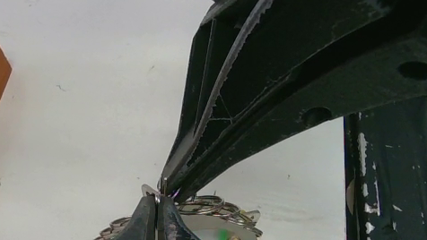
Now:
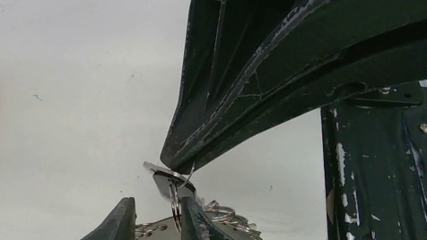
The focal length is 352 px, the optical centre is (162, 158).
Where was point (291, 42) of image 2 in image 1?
moved
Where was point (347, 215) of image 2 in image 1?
[367, 205]
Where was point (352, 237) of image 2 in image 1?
[372, 227]
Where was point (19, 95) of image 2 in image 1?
[42, 85]
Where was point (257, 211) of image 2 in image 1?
[274, 200]
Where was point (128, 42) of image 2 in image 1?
[149, 34]
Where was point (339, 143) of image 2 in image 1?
[361, 133]
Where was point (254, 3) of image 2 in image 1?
moved
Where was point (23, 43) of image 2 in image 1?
[48, 36]
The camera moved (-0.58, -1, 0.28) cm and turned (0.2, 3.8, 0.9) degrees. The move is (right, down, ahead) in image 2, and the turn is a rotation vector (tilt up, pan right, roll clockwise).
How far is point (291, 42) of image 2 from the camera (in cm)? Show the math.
Same point in image 1: it moved, so can't triangulate
Estimated depth ≈ 9.4 cm
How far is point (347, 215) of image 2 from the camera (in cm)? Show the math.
Same point in image 1: (367, 205)
Lens distortion: small
Without the rotation = (367, 205) rotated by (-0.2, -3.8, -0.9) degrees = (338, 202)
Shift in y = 202 - 215 = -13 px
Pixels from centre = 202 - 158 = 44 px
Depth = (focal length × move down - pixels from centre × move ahead) / shift = (352 × (-1) - 44 × 0.28) / (-13) = (-352 - 12.32) / (-13) = -364.32 / (-13) = 28.0 cm
